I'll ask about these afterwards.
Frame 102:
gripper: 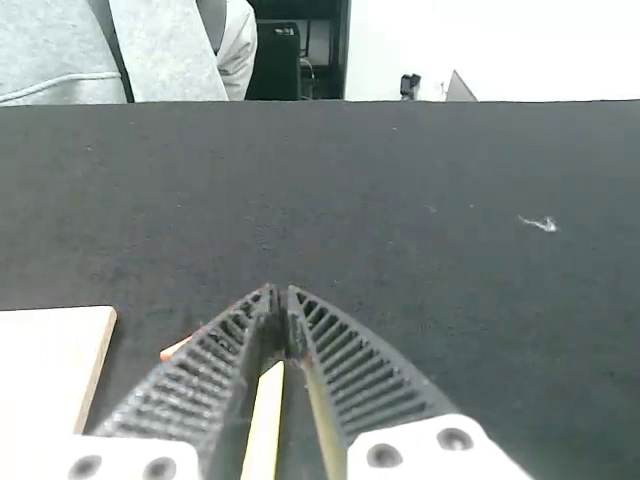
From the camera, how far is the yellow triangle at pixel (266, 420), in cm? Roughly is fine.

20 cm

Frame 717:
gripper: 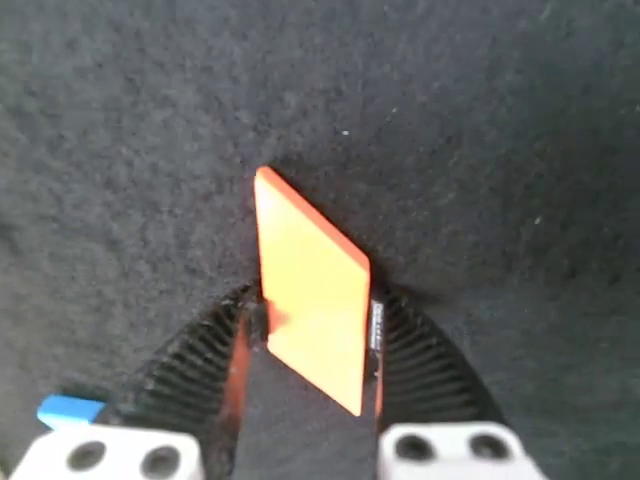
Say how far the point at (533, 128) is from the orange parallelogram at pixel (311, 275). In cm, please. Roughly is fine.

6 cm

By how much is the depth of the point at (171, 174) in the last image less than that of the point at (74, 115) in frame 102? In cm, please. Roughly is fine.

31 cm

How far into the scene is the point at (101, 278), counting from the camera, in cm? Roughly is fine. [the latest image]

12 cm

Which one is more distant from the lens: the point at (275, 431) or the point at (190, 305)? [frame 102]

the point at (190, 305)

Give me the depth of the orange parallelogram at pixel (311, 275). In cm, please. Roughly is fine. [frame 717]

11 cm

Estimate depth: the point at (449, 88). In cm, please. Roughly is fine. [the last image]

9 cm

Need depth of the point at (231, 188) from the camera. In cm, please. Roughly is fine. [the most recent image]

10 cm

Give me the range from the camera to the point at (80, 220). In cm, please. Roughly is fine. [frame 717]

11 cm

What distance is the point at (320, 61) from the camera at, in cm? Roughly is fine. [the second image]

9 cm

